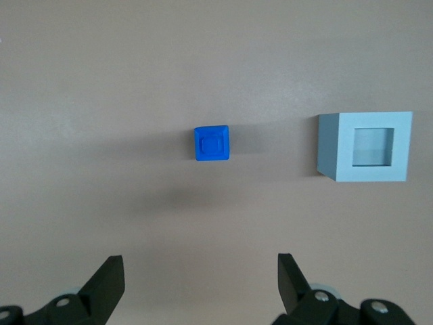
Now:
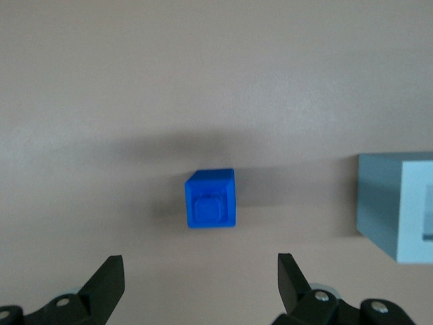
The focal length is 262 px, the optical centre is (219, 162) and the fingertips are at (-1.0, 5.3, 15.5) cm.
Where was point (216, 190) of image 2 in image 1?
[216, 133]
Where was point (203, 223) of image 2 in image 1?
[207, 153]
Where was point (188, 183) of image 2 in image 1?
[196, 129]
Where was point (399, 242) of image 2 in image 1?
[337, 168]
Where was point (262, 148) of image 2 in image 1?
[249, 110]
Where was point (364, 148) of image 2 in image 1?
[323, 110]
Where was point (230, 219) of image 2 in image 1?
[225, 153]
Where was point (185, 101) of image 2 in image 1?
[192, 75]
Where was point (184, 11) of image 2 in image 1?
[193, 7]
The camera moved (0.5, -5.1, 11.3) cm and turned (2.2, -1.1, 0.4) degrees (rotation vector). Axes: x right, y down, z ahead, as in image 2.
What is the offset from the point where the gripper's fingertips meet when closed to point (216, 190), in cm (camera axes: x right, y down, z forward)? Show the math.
Same point in image 1: (216, 133)
Lens distortion: small
With the camera's turn undone = (216, 133) rotated by (-2.2, 1.1, -0.4) degrees = (221, 143)
Parallax in y = 143 - 190 = -47 px
Pixels from centre = 143 - 162 = -19 px
Depth = (focal length × move down - pixels from centre × move ahead) / parallax = (262 × (-5.1) - (-19) × 11.3) / (-47) = (-1336.2 - (-214.7)) / (-47) = -1121.5 / (-47) = 23.9 cm
Right of the camera = (x - centre x) × depth / focal length = (216 - 219) × 23.9 / 262 = -0.3 cm
Down from the camera = (y - centre y) × depth / focal length = (190 - 162) × 23.9 / 262 = 2.6 cm
Offset = (right, down, depth) - fingertips = (-0.3, 2.6, 23.9) - (-1.0, 5.3, 15.5) = (0.7, -2.7, 8.4) cm
If I closed now, would that point be between the fingertips? no
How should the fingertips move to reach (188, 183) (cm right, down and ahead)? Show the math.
Same point in image 1: (196, 129)
Lens distortion: small
With the camera's turn undone = (196, 129) rotated by (-2.2, 1.1, -0.4) degrees = (201, 139)
Parallax in y = 139 - 183 = -44 px
Pixels from centre = 139 - 162 = -23 px
Depth = (focal length × move down - pixels from centre × move ahead) / parallax = (262 × (-5.1) - (-23) × 11.3) / (-44) = (-1336.2 - (-259.9)) / (-44) = -1076.3 / (-44) = 24.5 cm
Right of the camera = (x - centre x) × depth / focal length = (188 - 219) × 24.5 / 262 = -2.9 cm
Down from the camera = (y - centre y) × depth / focal length = (183 - 162) × 24.5 / 262 = 2.0 cm
Offset = (right, down, depth) - fingertips = (-2.9, 2.0, 24.5) - (-1.0, 5.3, 15.5) = (-1.9, -3.3, 9.0) cm
If I closed now, would that point be between the fingertips? no
